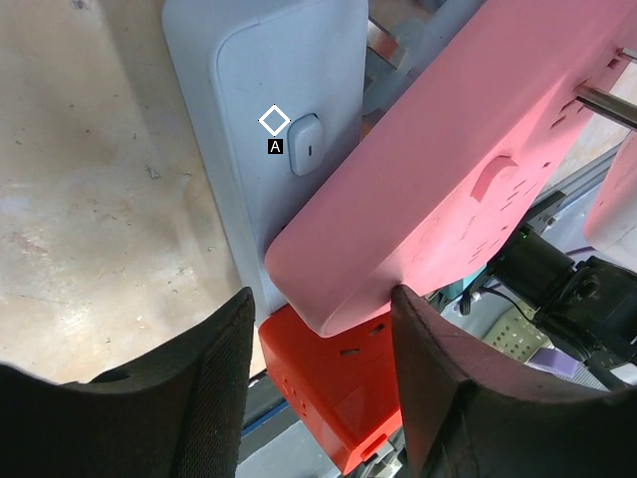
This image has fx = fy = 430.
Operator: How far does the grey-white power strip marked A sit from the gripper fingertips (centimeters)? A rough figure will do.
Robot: 7
